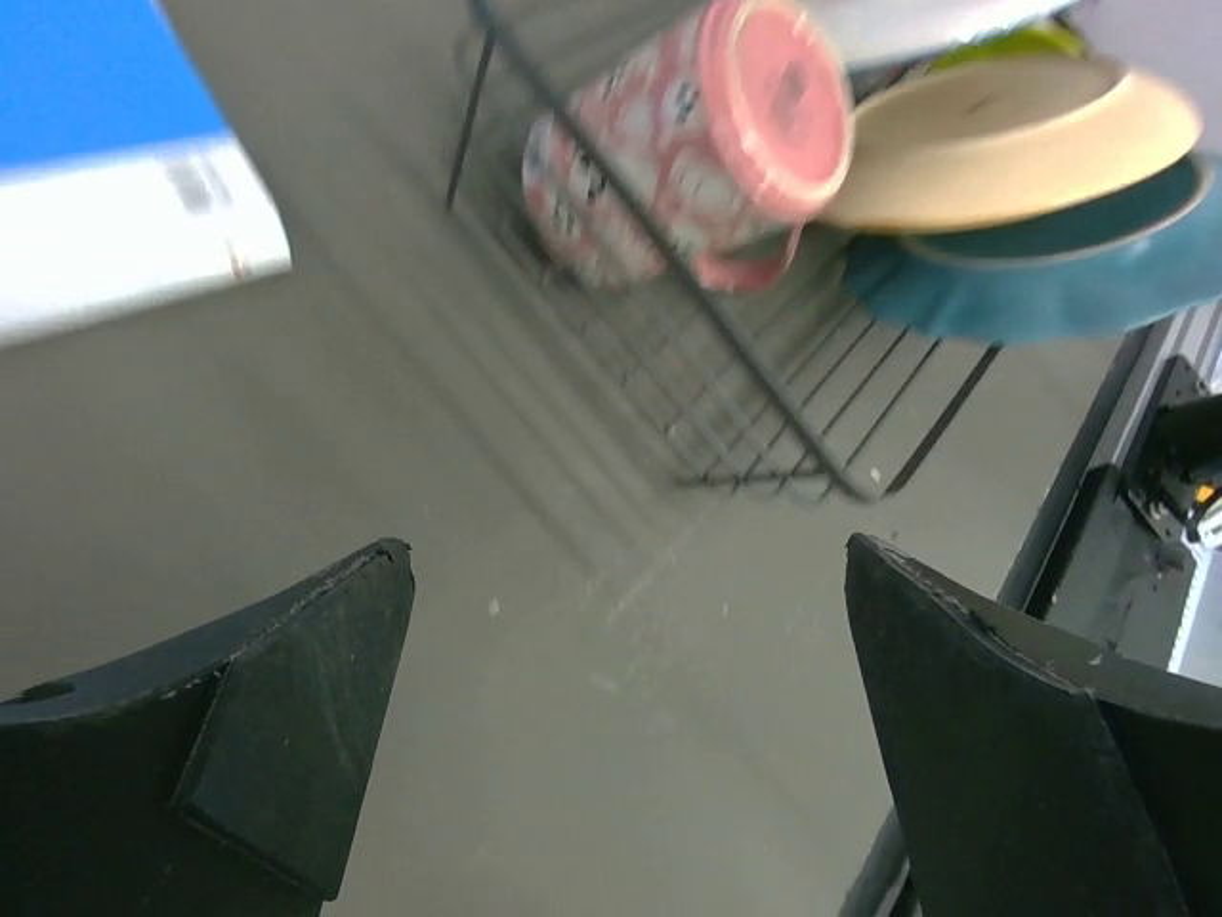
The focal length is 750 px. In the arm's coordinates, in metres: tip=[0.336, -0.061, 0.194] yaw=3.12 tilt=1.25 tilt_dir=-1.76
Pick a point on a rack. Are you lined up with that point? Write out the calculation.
Rack: pixel (774, 390)
Spot straight below the gripper: (437, 639)
Offset right in the picture ≈ 0.091 m
Offset up in the picture ≈ 0.082 m
Picture right, in the arm's axes = (cos(yaw), sin(yaw)) = (cos(3.12), sin(3.12)) = (-1.000, 0.022)
Picture up, in the arm's axes = (-sin(yaw), cos(yaw)) = (-0.022, -1.000)
Move = offset right × picture right + offset up × picture up = 0.091 × (-1.000, 0.022) + 0.082 × (-0.022, -1.000) = (-0.093, -0.080) m
New position = tip + move = (0.336, -0.061) + (-0.093, -0.080) = (0.243, -0.141) m
Length of the move = √((-0.093)² + (-0.080)²) = 0.123 m
Lined up (within 0.02 m)? 0.123 ≥ 0.02, so no
